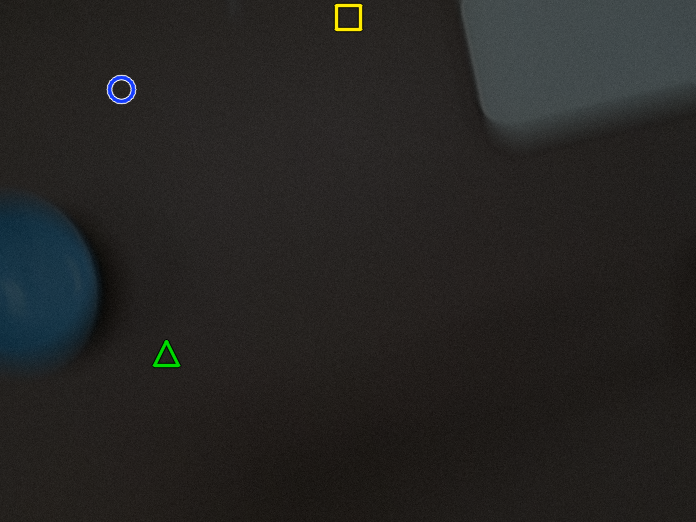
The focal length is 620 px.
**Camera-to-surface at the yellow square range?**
about 55.3 centimeters

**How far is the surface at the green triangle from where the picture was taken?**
about 55.3 centimeters

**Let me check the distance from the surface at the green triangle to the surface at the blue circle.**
about 23.8 centimeters

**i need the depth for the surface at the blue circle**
about 54.6 centimeters

